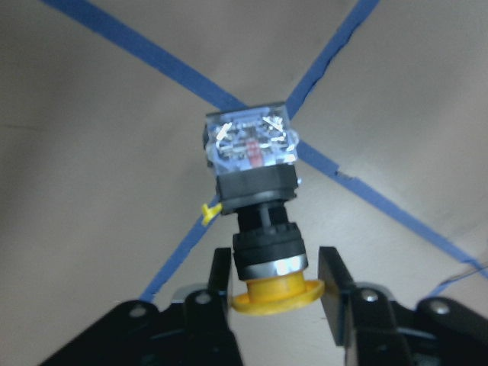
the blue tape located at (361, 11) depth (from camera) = 181 mm.
